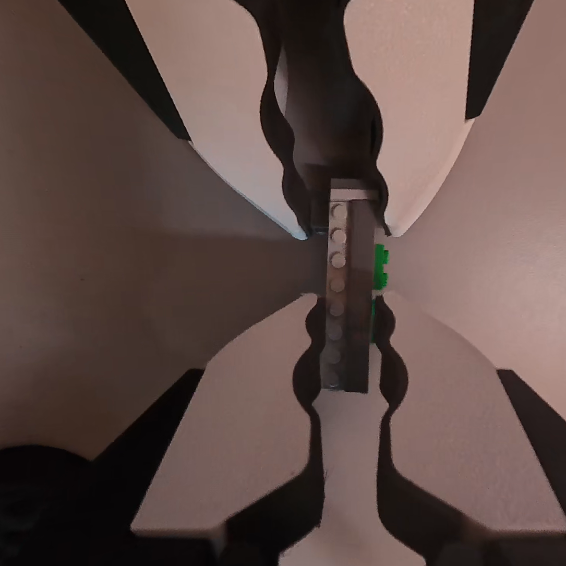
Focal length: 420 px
[request] depth from camera for the spot at (x=431, y=160)
I need it in centimetres. Return JSON.
[reply] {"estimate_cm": 11.5}
[request] Give me the range from the camera to the spot at (x=303, y=35). I need it in centimetres. Return JSON.
[reply] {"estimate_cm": 15.7}
[request] How far apart, point to point, are the spot at (x=318, y=180) and the spot at (x=283, y=468)? I need it in centimetres. Return JSON.
[reply] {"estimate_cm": 11.9}
[request] How far is it from the spot at (x=303, y=35) over to the spot at (x=431, y=160)? I need it in centimetres. Return JSON.
[reply] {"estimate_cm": 7.4}
[request] the depth at the spot at (x=283, y=468)? I need it in centimetres. Return JSON.
[reply] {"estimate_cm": 7.0}
[request] What's the depth to the spot at (x=148, y=199)? I need it in centimetres. Return JSON.
[reply] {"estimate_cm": 17.9}
[request] Is the spot at (x=539, y=525) at a shallower depth than the spot at (x=318, y=180)? Return JSON.
[reply] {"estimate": true}
